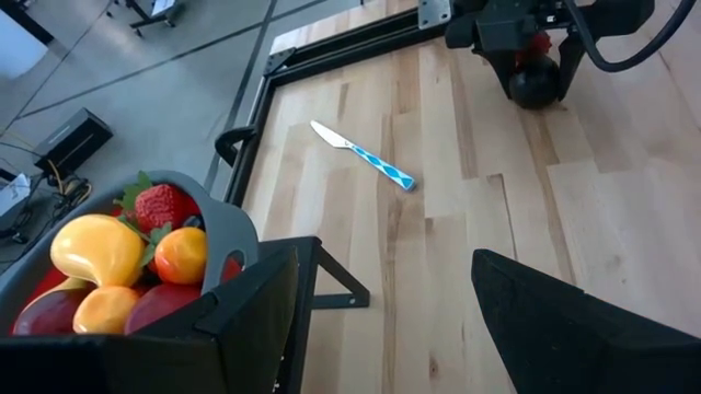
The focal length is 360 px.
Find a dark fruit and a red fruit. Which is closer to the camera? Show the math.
Dark fruit: pixel (533, 82), depth ≈ 38.7 cm
Red fruit: pixel (161, 206), depth ≈ 22.2 cm
Comparison: 22.2 < 38.7
Answer: red fruit
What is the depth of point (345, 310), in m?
0.38
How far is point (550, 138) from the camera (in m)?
0.39
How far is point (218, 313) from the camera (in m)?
0.07
